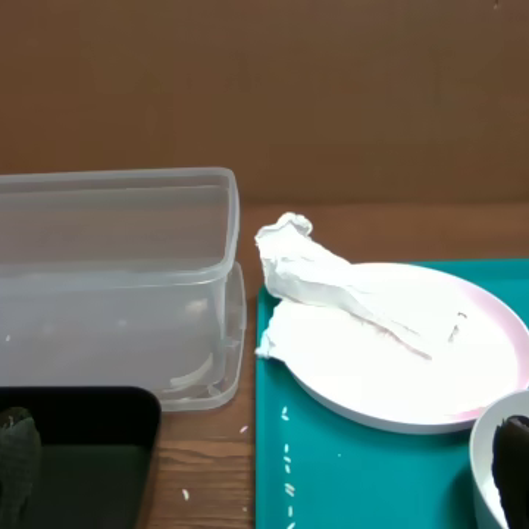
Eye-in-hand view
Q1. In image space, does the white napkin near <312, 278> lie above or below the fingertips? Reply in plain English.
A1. In the frame, the white napkin near <312, 278> is above the fingertips.

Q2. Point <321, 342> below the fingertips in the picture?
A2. No.

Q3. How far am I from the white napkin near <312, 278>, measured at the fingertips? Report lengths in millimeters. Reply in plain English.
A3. Right now, the white napkin near <312, 278> is 288 millimeters from the gripper tips.

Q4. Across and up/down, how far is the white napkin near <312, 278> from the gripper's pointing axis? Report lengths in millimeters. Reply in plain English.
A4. To center the white napkin near <312, 278> on the tool axis, the gripper moves 35 millimeters to the right and 104 millimeters down.

